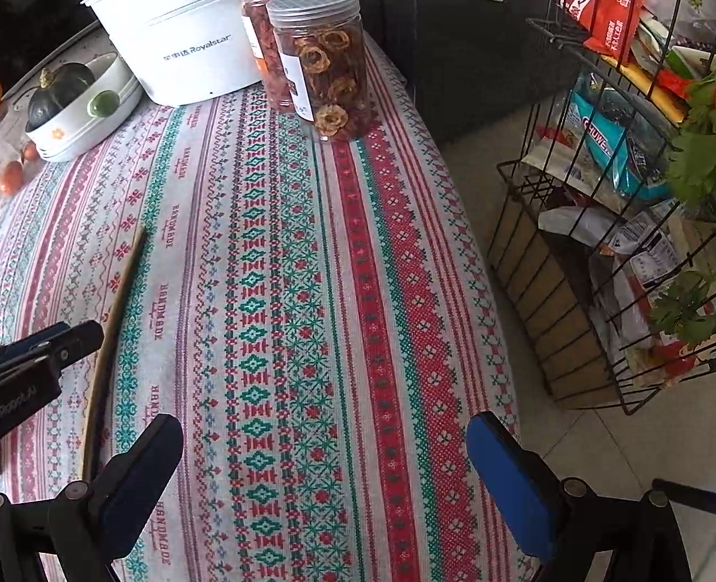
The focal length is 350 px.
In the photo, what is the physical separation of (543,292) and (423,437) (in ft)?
0.93

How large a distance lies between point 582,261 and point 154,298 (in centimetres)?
37.3

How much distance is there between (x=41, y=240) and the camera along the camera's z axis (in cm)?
24.2

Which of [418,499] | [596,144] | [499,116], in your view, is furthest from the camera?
[499,116]

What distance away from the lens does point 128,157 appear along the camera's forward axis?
27.5 cm

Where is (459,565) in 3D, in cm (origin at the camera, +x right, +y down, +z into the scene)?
(5.2, 12.7, 12.0)

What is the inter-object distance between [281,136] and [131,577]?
1.114 feet

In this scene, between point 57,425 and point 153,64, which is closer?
point 57,425

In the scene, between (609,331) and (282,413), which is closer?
(282,413)

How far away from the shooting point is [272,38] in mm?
203

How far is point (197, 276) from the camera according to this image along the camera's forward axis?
0.682 feet

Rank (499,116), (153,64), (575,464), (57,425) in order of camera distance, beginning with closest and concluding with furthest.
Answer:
1. (57,425)
2. (153,64)
3. (575,464)
4. (499,116)

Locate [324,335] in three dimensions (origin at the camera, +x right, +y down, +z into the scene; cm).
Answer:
(-1.8, 2.4, 18.3)

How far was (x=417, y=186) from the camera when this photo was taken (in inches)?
8.78

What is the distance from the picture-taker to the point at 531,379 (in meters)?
0.45

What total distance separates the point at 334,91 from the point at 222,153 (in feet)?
0.36

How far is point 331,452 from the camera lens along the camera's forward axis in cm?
15.5

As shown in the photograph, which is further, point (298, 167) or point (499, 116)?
point (499, 116)

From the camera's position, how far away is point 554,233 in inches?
12.15

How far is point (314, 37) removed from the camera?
168 millimetres

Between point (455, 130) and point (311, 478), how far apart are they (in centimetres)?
65.1

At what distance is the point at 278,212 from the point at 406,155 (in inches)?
4.01

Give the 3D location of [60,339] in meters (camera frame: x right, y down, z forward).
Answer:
(-0.154, 0.022, 0.128)
